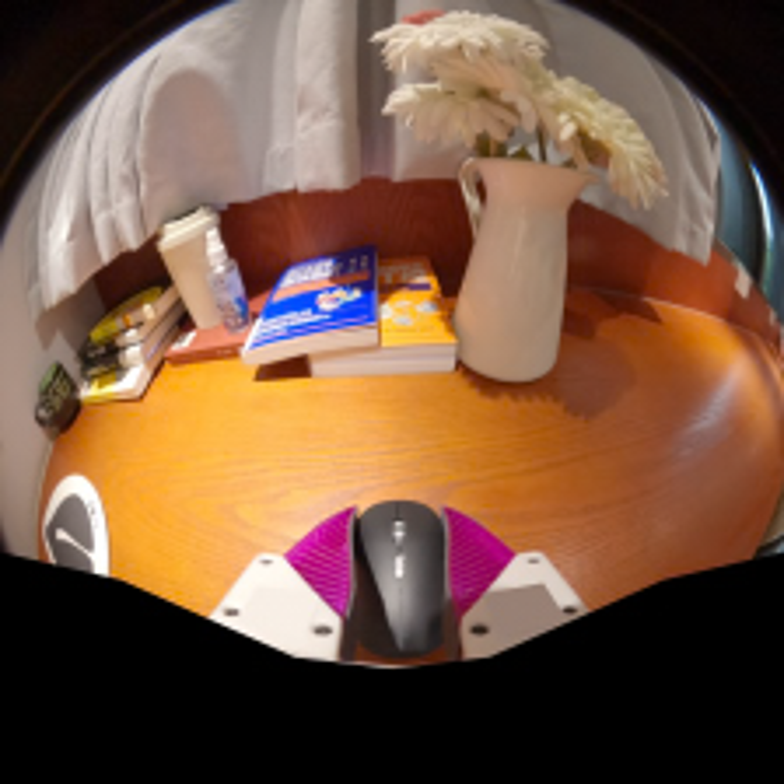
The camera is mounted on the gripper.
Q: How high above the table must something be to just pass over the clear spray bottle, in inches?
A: 6.1 inches
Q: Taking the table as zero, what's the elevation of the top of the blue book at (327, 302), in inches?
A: 2.5 inches
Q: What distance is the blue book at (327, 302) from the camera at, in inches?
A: 12.6 inches
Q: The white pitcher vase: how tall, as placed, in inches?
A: 8.3 inches
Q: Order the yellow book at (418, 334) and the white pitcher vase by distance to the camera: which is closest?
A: the white pitcher vase
